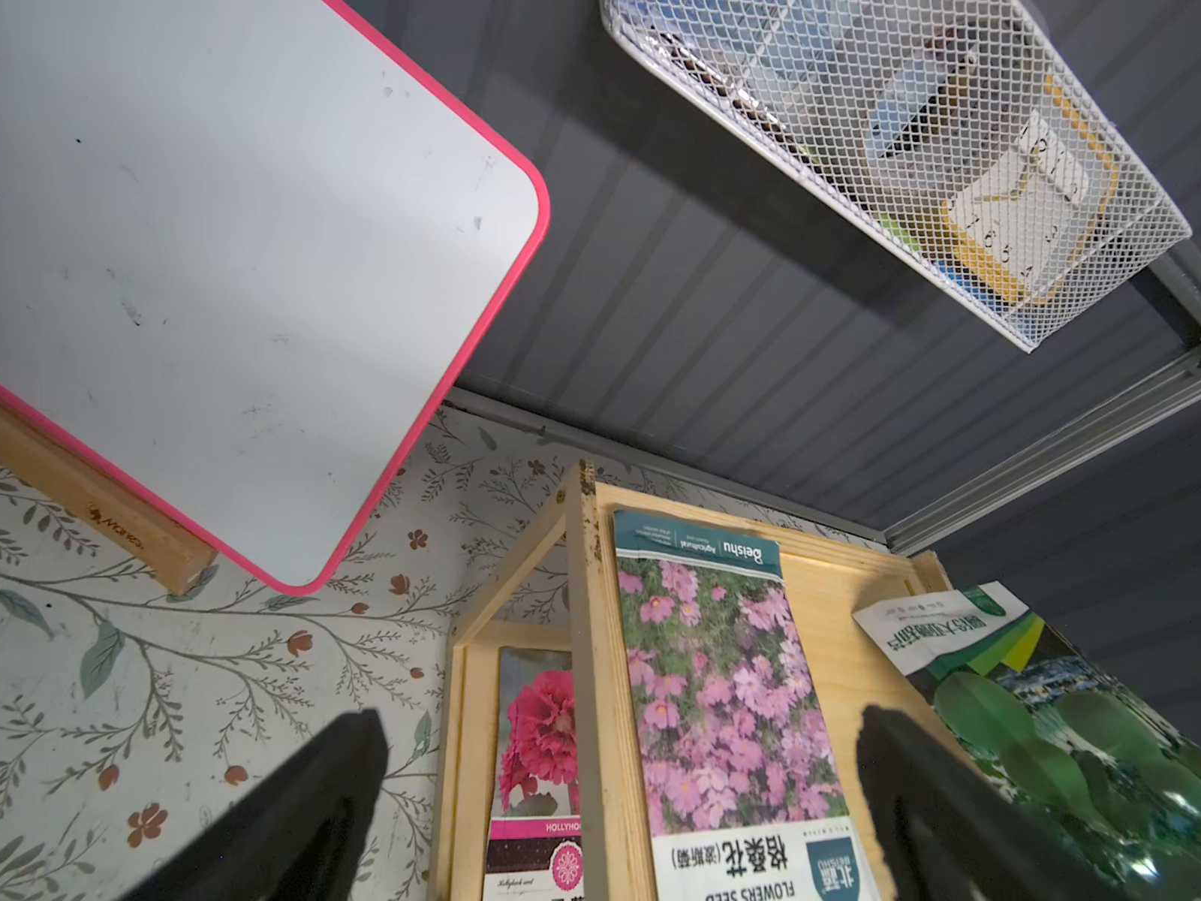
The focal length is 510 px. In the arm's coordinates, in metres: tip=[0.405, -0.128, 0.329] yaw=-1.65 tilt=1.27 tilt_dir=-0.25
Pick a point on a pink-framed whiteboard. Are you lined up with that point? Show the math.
Pink-framed whiteboard: at (221, 233)
Where the gripper would land if it went straight down: (349, 885)
Error right in the image ≈ -0.172 m
Error up in the image ≈ 0.231 m
Image right, in the arm's axes = (cos(yaw), sin(yaw)) = (cos(-1.65), sin(-1.65)) = (-0.079, -0.997)
Image up, in the arm's axes = (-sin(yaw), cos(yaw)) = (0.997, -0.079)
Move = error right × image right + error up × image up = -0.172 × (-0.079, -0.997) + 0.231 × (0.997, -0.079) = (0.244, 0.153) m
Goal = tip + move = (0.405, -0.128) + (0.244, 0.153) = (0.649, 0.025) m
Distance to move = √(0.244² + 0.153²) = 0.288 m
Lined up (within 0.02 m)? 0.288 ≥ 0.02, so no
